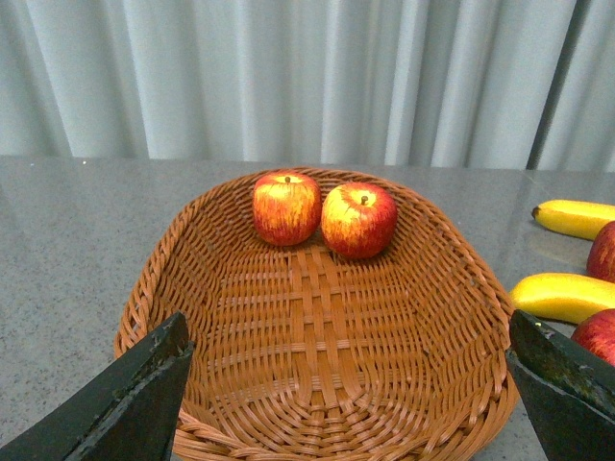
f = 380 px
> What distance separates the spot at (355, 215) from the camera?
approximately 0.333 meters
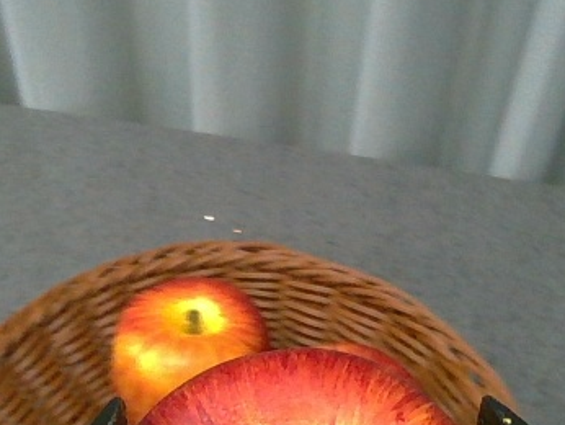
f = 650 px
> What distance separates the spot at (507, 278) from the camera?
approximately 0.423 meters
